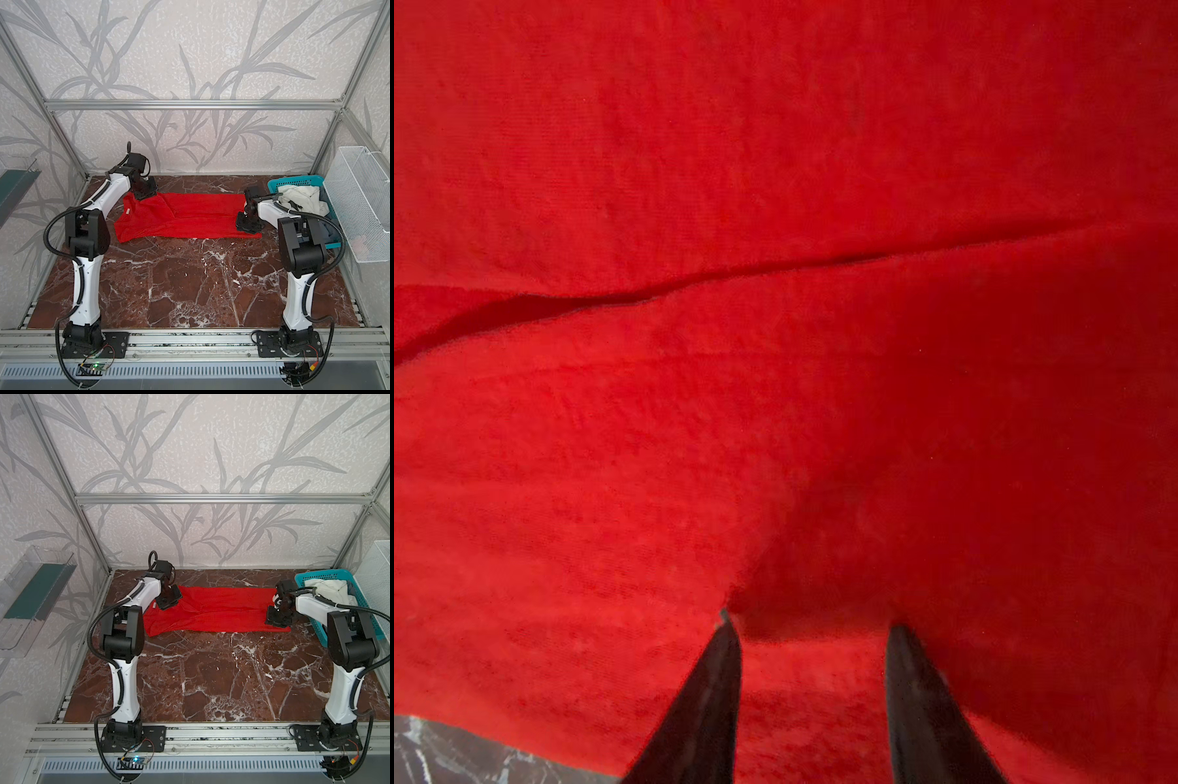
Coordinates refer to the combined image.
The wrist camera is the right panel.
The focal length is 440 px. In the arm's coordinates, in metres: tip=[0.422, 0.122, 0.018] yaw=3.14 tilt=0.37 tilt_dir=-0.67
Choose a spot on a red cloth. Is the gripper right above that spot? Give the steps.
Red cloth: pixel (806, 408)
Where the gripper would land: (808, 634)
Error right in the image ≈ -0.001 m
Error up in the image ≈ 0.048 m
Image right, in the arm's axes = (cos(yaw), sin(yaw)) = (cos(3.14), sin(3.14)) = (-1.000, 0.002)
Image up, in the arm's axes = (-sin(yaw), cos(yaw)) = (-0.002, -1.000)
Move = error right * image right + error up * image up = -0.001 * (-1.000, 0.002) + 0.048 * (-0.002, -1.000) = (0.001, -0.048) m
New position = tip + move = (0.422, 0.122) + (0.001, -0.048) = (0.423, 0.074) m
Length of the move = sqrt(0.001^2 + (-0.048)^2) = 0.048 m
Lined up (within 0.02 m)? 0.048 >= 0.02, so no
